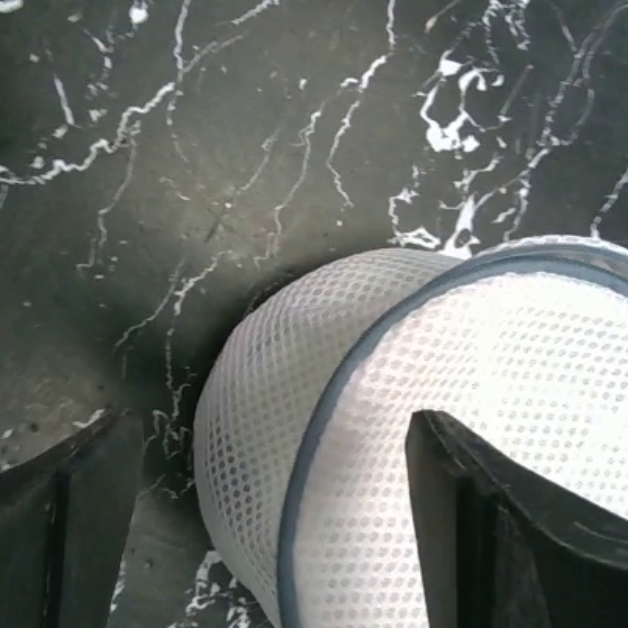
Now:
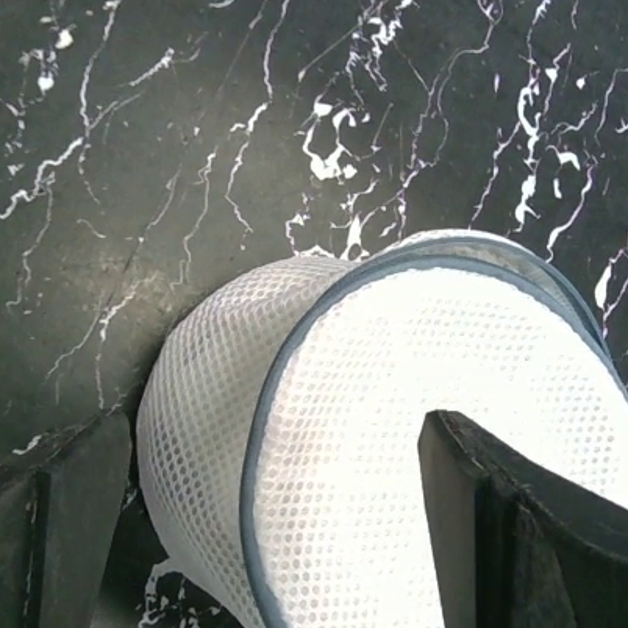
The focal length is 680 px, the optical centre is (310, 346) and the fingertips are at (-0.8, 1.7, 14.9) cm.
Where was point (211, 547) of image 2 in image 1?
[254, 552]
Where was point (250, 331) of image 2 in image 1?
[315, 334]
